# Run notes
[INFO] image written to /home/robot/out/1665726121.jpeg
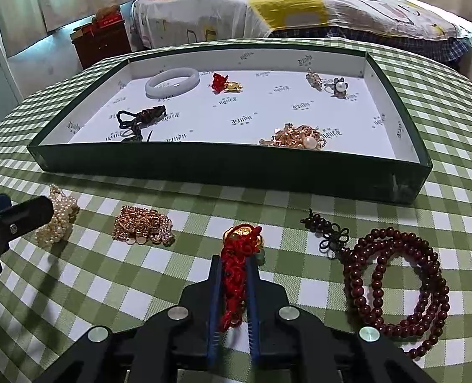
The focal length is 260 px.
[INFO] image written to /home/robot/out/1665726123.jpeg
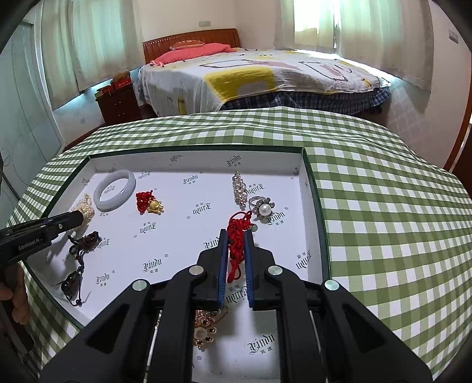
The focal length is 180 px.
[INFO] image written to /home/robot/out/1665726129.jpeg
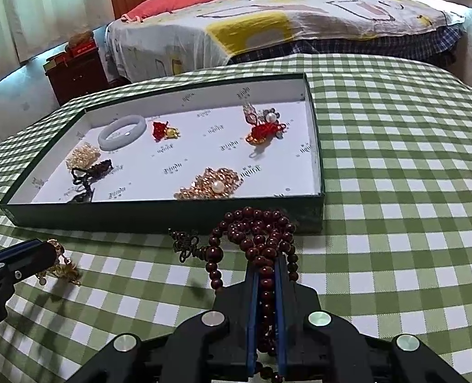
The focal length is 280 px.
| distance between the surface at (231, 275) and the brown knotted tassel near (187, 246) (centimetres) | 4.5 |
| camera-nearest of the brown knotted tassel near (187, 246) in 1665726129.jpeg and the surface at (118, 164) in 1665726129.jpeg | brown knotted tassel near (187, 246) in 1665726129.jpeg |
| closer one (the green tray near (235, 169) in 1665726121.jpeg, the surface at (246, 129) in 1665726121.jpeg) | green tray near (235, 169) in 1665726121.jpeg |
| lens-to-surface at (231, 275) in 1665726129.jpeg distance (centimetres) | 17.3 |
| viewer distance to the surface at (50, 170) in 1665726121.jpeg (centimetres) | 21.3 |
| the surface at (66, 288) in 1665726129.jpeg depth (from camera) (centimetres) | 18.4 |
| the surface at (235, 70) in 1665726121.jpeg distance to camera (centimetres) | 31.0 |
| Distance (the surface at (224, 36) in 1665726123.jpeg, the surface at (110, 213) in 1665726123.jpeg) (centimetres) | 285.2 |
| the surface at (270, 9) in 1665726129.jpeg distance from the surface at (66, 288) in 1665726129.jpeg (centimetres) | 82.2 |
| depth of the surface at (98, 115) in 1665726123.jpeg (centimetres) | 174.4 |
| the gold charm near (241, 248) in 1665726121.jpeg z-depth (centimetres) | 12.5 |
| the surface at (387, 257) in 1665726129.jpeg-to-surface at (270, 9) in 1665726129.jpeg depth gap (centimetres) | 53.7 |
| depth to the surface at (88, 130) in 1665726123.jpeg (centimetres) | 175.5 |
